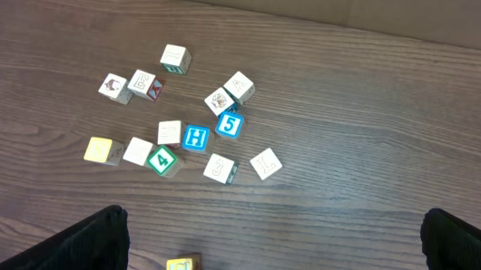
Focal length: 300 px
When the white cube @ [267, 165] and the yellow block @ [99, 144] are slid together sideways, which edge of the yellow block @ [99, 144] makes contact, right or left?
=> right
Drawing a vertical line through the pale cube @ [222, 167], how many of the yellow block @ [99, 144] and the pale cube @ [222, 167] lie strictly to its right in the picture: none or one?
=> none
